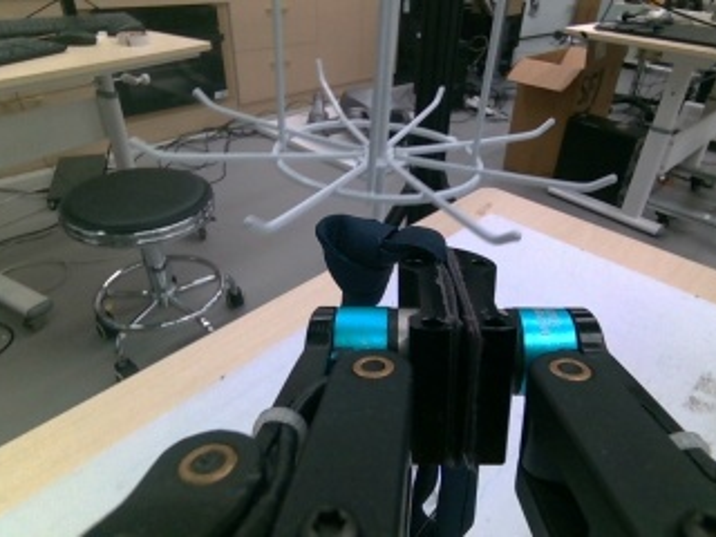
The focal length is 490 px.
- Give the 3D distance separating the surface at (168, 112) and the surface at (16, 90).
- 149 centimetres
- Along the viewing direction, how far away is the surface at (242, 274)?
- 163 centimetres
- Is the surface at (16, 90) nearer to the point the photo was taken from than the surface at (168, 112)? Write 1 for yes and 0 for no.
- 1
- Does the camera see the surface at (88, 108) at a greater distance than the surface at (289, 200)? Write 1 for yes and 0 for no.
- 0
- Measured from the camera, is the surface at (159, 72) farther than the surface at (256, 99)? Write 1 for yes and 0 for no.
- 0
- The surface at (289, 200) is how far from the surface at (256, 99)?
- 103 centimetres
